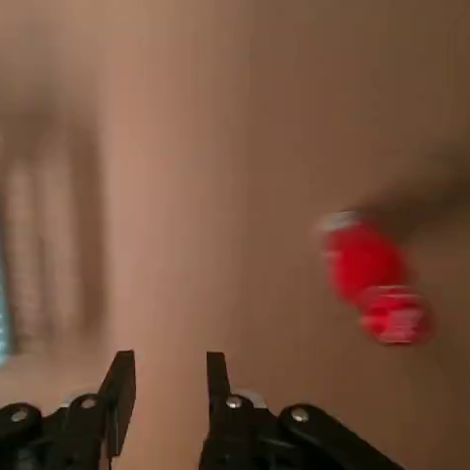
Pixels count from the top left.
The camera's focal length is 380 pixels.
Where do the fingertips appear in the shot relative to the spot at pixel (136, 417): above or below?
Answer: above
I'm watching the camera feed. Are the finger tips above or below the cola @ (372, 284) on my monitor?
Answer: below
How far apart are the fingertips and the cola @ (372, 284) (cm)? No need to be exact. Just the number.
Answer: 15
